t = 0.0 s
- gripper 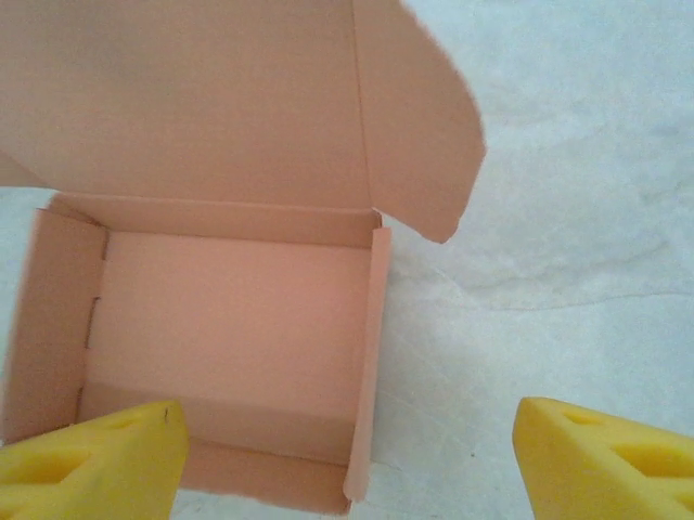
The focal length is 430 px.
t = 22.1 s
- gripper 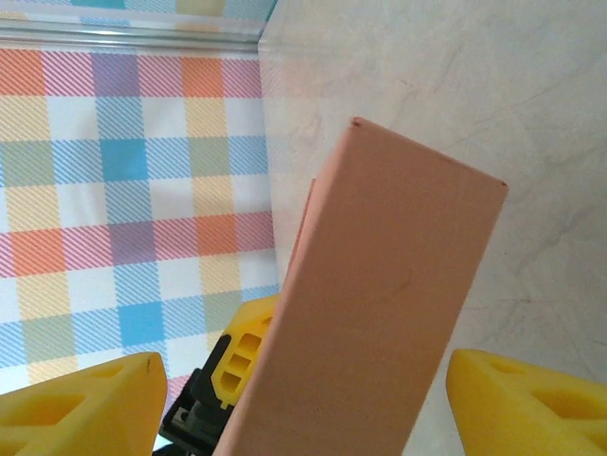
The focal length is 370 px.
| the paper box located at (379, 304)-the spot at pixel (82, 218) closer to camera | The paper box located at (379, 304) |
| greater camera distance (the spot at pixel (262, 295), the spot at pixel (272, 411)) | The spot at pixel (262, 295) |
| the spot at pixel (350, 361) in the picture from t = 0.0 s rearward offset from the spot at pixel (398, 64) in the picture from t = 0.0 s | 11 cm |
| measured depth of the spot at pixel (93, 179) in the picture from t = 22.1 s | 76 cm |
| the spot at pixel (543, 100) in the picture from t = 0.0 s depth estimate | 20 cm |
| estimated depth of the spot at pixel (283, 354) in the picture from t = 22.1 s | 9 cm |
